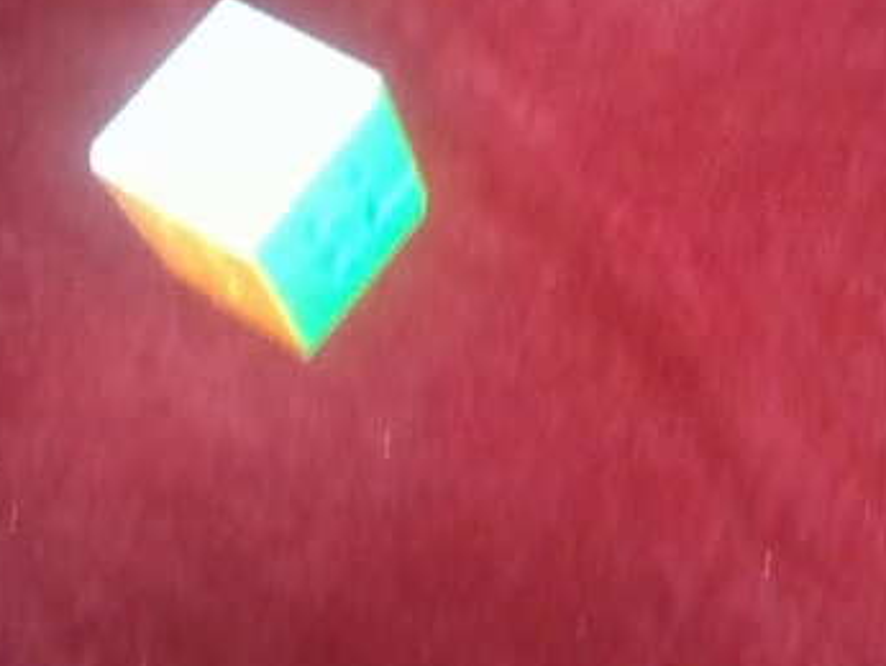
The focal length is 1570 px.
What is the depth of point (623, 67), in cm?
45.8
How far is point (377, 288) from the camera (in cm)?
43.2
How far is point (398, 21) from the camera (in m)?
0.479
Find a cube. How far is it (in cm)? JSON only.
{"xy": [259, 175], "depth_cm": 38.7}
